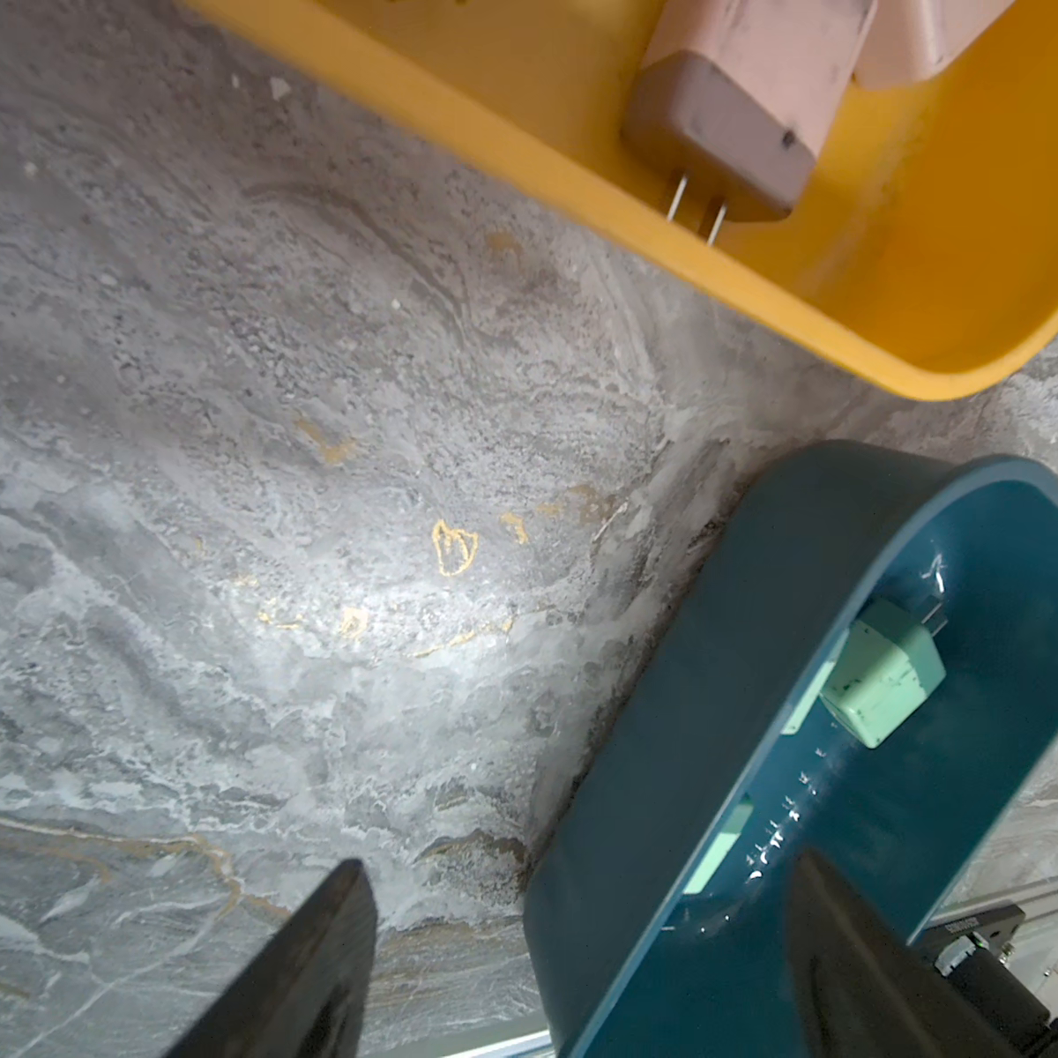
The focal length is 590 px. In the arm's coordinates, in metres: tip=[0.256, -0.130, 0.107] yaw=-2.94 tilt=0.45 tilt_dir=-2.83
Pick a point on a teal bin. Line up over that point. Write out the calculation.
Teal bin: pixel (662, 972)
Going straight down, the gripper lands at: (444, 597)
Error right in the picture ~ 0.078 m
Error up in the picture ~ -0.196 m
Picture right, in the arm's axes = (cos(yaw), sin(yaw)) = (cos(-2.94), sin(-2.94)) = (-0.980, -0.200)
Picture up, in the arm's axes = (-sin(yaw), cos(yaw)) = (0.200, -0.980)
Move = error right * picture right + error up * picture up = 0.078 * (-0.980, -0.200) + (-0.196) * (0.200, -0.980) = (-0.116, 0.176) m
Goal = tip + move = (0.256, -0.130) + (-0.116, 0.176) = (0.140, 0.046) m
Length of the move = sqrt((-0.116)**2 + 0.176**2) = 0.211 m
Lined up before moving (within 0.02 m)? 0.211 >= 0.02, so no
